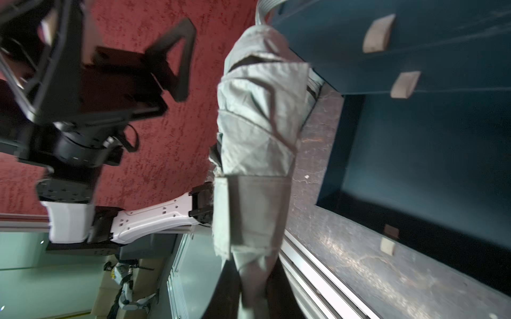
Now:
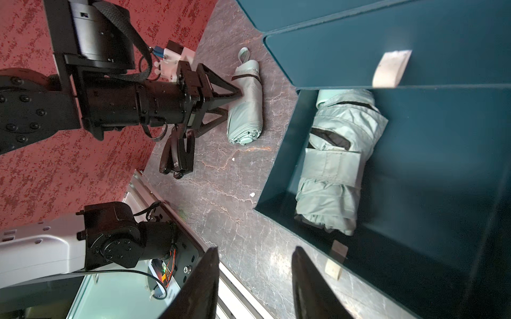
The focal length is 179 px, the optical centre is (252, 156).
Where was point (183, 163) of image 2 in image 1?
hidden
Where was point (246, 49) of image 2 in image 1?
hidden
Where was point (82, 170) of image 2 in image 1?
[180, 159]
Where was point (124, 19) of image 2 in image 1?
moved
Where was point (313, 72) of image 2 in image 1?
[352, 84]
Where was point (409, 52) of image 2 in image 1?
[418, 73]
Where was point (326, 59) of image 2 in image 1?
[360, 77]
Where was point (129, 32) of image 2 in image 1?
moved
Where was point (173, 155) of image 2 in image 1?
hidden
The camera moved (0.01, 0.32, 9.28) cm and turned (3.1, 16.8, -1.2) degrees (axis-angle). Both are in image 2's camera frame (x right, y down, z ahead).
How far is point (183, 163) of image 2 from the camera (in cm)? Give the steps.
In image 1: hidden, so can't triangulate
Estimated depth ≈ 38.9 cm
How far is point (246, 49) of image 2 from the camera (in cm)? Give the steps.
In image 1: hidden, so can't triangulate
Estimated depth ≈ 41.4 cm
